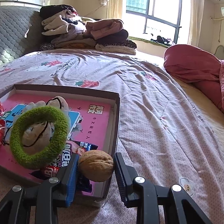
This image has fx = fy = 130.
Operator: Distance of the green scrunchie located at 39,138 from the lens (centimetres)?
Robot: Approximately 13.1 centimetres.
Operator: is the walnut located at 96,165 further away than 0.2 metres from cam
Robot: No.
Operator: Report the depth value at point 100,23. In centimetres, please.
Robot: 96.8 centimetres.
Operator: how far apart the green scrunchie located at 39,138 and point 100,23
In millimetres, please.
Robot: About 1208 millimetres apart.
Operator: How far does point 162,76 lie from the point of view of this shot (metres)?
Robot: Around 0.529 metres.
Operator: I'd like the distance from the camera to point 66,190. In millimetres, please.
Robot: The camera is 63 millimetres from point 66,190.
